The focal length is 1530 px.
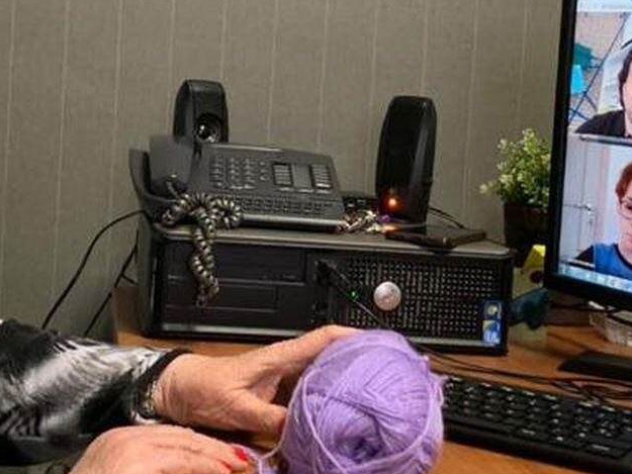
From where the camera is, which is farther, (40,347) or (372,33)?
(372,33)

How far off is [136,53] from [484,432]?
1.13 meters

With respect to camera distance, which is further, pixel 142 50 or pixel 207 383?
pixel 142 50

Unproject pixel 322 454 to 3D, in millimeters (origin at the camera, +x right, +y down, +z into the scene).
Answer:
(5, 173, 1215)

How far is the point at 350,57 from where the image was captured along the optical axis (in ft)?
8.16

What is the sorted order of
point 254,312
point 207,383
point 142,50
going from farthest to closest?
1. point 142,50
2. point 254,312
3. point 207,383

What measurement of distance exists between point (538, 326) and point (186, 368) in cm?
75

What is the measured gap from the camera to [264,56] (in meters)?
2.46

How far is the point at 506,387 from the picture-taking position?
163cm

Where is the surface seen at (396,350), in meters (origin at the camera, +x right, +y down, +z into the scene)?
(0.07, 0.10, 1.29)

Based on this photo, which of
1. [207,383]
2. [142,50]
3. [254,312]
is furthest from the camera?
[142,50]

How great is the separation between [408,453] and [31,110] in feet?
4.41

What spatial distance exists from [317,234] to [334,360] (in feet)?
2.43

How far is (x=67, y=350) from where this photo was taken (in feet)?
5.31

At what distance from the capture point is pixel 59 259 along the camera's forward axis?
7.98 ft

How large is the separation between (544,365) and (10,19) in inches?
39.4

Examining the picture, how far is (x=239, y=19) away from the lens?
244 centimetres

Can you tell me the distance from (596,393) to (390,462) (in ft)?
2.16

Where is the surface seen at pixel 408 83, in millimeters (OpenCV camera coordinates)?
(148, -250, 2510)

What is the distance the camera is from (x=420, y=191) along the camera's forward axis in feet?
7.42

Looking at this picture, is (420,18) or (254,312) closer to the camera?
(254,312)

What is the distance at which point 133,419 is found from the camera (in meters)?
1.56

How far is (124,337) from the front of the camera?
1930 millimetres
